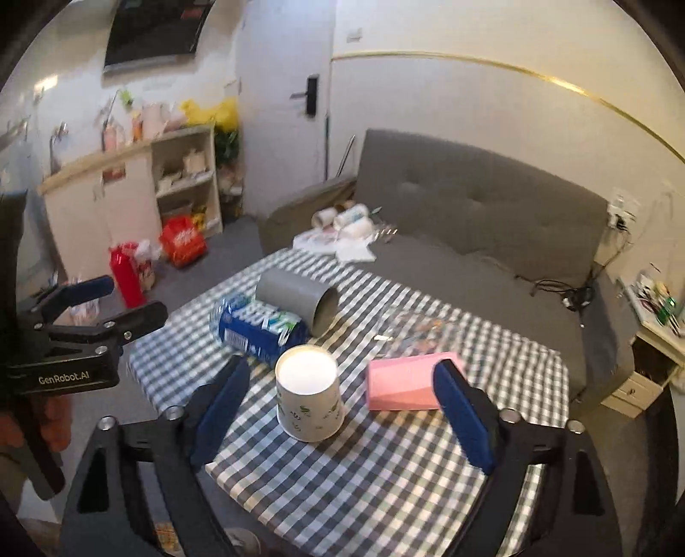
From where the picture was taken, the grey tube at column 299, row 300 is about 32 cm away.
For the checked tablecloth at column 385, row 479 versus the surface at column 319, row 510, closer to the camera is the surface at column 319, row 510.
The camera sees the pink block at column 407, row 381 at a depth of 24 cm.
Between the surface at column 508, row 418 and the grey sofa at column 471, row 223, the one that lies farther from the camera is the grey sofa at column 471, row 223.
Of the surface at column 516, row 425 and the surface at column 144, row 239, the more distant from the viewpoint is the surface at column 144, row 239.
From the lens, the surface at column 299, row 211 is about 105 cm away.
